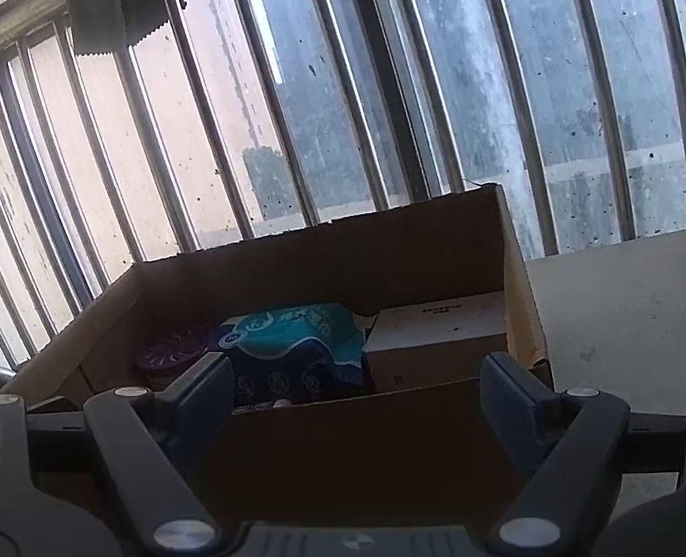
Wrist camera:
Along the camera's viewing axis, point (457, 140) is 84.7 centimeters out.
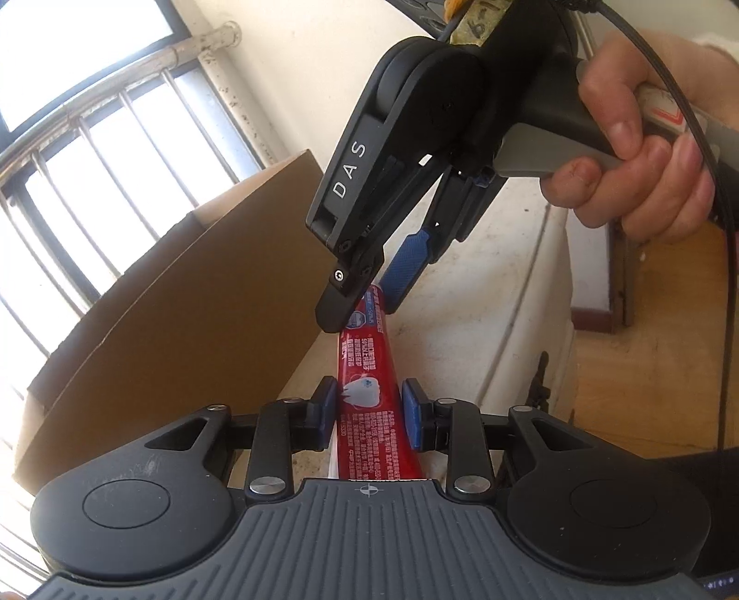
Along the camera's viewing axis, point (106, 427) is 15.6 centimeters out.
